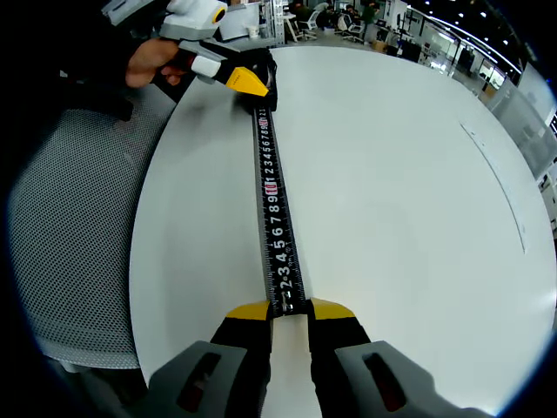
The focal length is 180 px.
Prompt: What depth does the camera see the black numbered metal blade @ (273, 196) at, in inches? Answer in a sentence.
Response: Along the camera's viewing axis, the black numbered metal blade @ (273, 196) is 6 inches out.

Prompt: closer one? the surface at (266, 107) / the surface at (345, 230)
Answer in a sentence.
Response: Out of the surface at (266, 107) and the surface at (345, 230), closest to the camera is the surface at (345, 230).

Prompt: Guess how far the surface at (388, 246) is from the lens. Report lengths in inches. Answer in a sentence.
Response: The surface at (388, 246) sits 5 inches from the camera.

